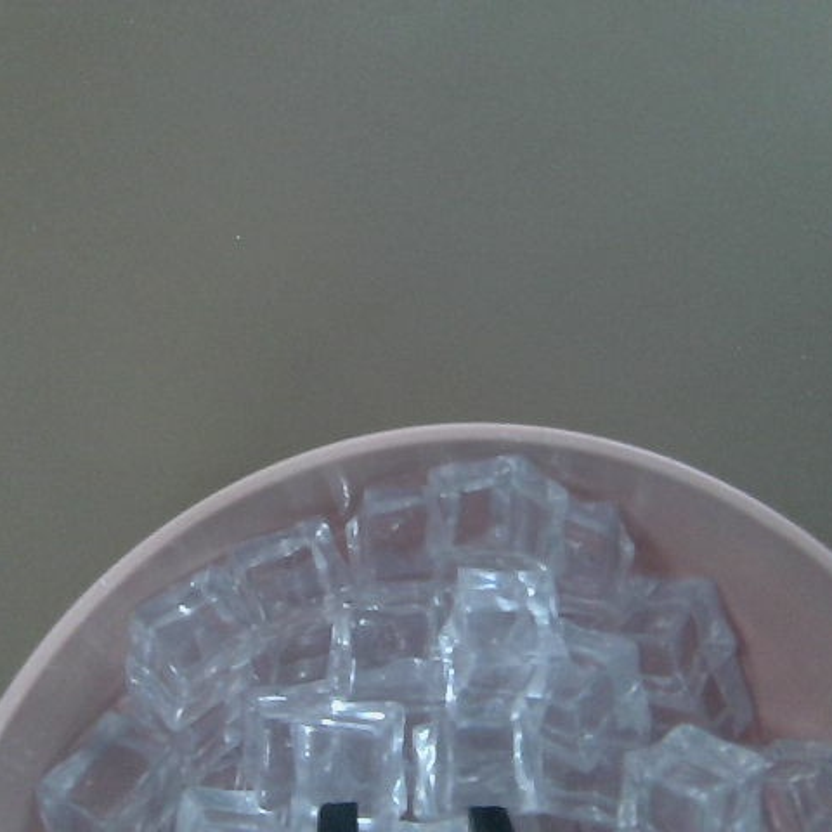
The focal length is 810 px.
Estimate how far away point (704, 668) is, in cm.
17.2
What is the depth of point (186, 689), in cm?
16.3
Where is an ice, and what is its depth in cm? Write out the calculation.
Location: (694, 780)
Opposite edges: (624, 778), (761, 778)
Span in the image = 761 - 624 = 137 px
Real span ~ 2.6 cm
Distance from the camera = focal length * real span / span in the image = 810 * 2.6 / 137 = 15.4 cm
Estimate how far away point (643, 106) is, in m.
0.271
